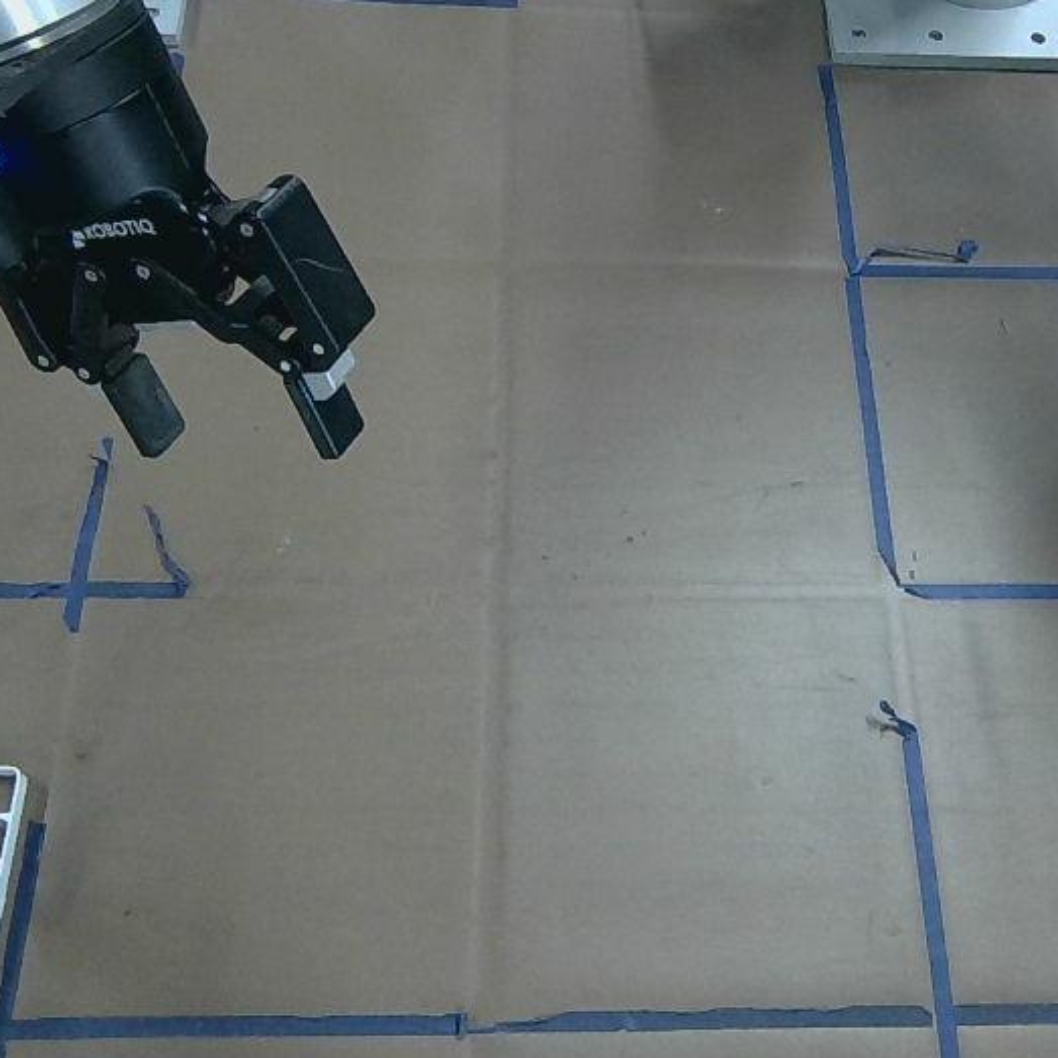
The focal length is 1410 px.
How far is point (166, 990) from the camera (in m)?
0.73
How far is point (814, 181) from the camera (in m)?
1.02
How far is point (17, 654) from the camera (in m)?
0.82
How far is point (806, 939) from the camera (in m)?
0.76
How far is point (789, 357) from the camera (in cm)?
94.8
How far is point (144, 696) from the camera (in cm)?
81.4
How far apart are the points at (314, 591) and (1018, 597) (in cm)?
43.0
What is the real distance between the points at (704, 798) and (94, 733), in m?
0.35
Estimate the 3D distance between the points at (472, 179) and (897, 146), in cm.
31.3
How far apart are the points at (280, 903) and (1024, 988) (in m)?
0.40
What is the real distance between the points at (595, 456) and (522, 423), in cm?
5.2
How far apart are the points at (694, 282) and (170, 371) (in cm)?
35.4
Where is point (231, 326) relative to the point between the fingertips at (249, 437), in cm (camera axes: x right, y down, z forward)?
1.0, -4.1, -6.2
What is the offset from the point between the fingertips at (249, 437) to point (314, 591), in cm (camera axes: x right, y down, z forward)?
-3.7, 10.4, 29.6
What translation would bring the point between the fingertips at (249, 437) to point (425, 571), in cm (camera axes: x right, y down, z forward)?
2.8, 9.4, 30.9
